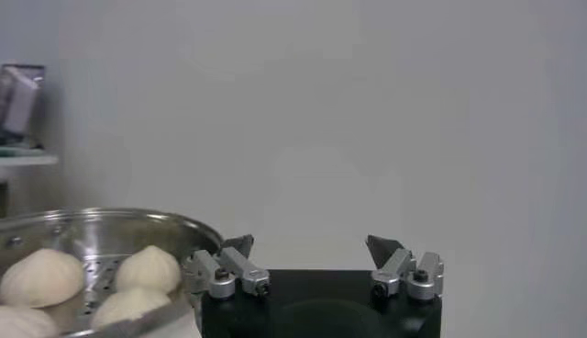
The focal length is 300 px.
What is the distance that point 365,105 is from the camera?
0.467m

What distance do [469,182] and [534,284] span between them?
141 mm

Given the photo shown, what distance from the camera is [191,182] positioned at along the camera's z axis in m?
0.700

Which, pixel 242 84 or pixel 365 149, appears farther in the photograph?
pixel 242 84

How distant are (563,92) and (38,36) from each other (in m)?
1.483

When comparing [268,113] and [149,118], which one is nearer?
[268,113]

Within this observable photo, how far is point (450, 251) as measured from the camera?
410 millimetres

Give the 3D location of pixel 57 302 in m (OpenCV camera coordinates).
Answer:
(-0.271, 0.149, 0.337)

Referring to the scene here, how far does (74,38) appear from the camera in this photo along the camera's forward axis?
3.112 ft

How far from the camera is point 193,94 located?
0.680 m

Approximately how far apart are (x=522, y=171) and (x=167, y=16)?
0.778 m

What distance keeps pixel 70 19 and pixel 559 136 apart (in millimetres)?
1283

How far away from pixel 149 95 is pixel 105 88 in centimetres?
22.1

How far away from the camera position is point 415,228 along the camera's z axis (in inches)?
17.11

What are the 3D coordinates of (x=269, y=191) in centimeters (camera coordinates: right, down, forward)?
(-5.3, 4.1, 57.8)

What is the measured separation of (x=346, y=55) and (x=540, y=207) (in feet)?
1.096

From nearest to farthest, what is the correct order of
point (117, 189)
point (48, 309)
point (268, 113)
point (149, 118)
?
point (48, 309), point (268, 113), point (149, 118), point (117, 189)

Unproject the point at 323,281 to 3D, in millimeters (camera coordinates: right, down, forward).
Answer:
(14, 58, 156)

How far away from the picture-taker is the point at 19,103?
2.973 ft

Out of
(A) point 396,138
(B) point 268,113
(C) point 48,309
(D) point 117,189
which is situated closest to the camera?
(C) point 48,309

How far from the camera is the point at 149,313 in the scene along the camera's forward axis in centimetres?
23.5

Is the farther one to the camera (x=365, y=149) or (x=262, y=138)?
(x=262, y=138)

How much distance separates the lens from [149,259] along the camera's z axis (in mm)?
382
